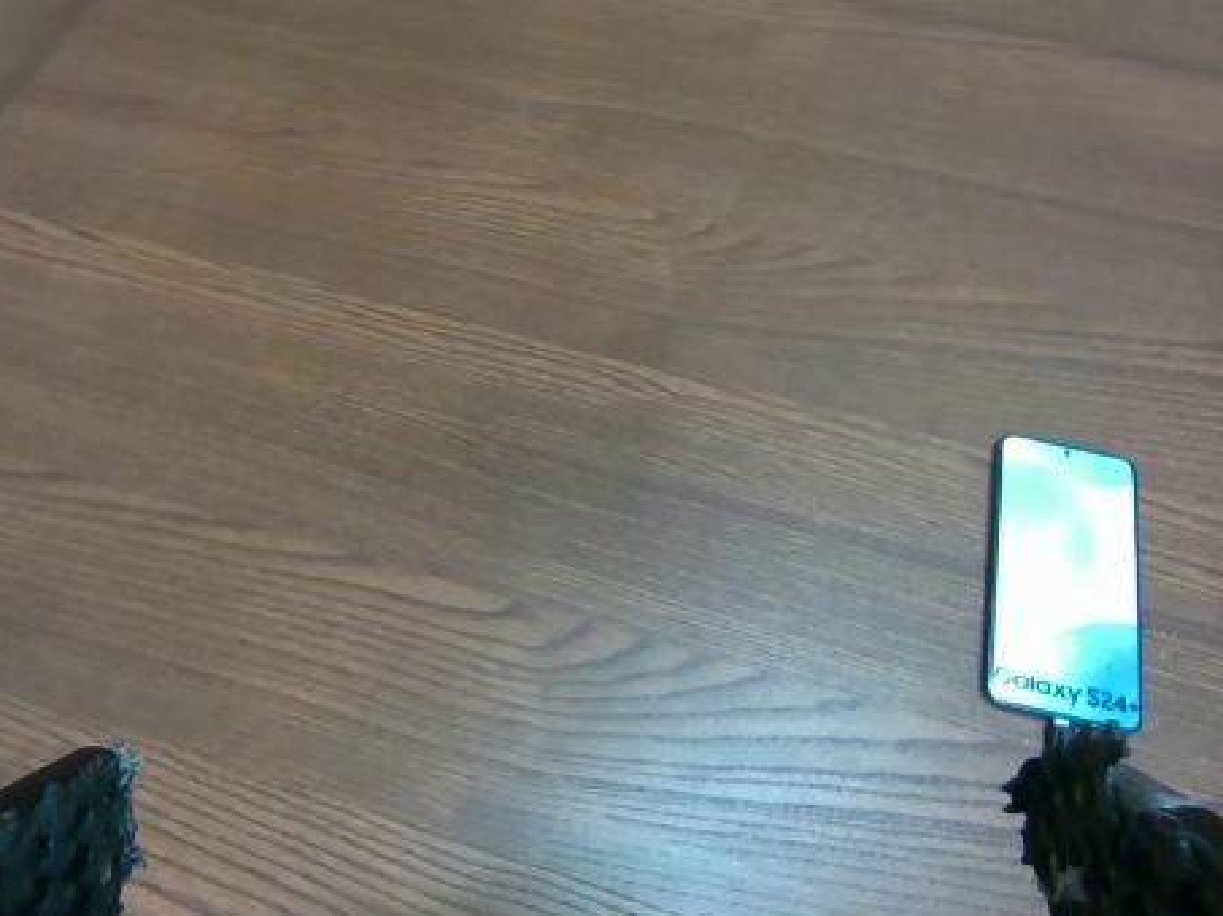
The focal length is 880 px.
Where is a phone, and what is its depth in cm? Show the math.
Location: (1067, 522)
Opposite edges: (993, 580), (1138, 586)
Size in the image = sqrt((1138 - 993)^2 + (586 - 580)^2) = 145 px
True size: about 7.8 cm
Distance from the camera = focal length * true size / size in the image = 880 * 7.8 / 145 = 47.3 cm
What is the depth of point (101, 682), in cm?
44.2
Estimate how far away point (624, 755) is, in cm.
42.9
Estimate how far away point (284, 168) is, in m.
0.594
